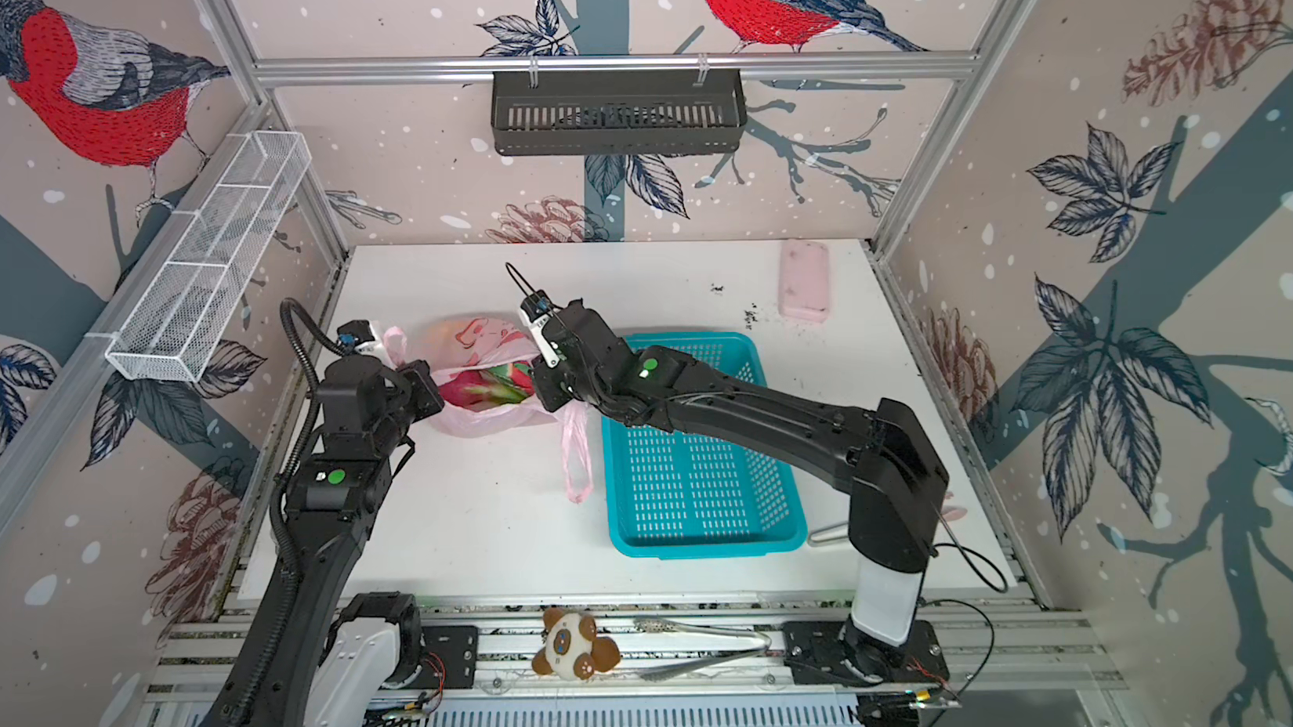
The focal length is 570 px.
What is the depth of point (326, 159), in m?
1.11
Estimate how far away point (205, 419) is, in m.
0.86
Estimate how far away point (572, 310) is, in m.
0.65
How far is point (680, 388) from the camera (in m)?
0.57
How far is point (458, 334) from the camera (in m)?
0.96
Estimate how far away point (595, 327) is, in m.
0.62
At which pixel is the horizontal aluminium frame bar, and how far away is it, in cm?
(263, 69), 95.7 cm
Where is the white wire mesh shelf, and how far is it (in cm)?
(170, 335), 71.1 cm
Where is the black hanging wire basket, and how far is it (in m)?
(533, 116), 0.973 m
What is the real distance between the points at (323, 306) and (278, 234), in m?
0.20
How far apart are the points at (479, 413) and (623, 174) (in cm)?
60.6
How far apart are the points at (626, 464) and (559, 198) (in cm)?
57.5
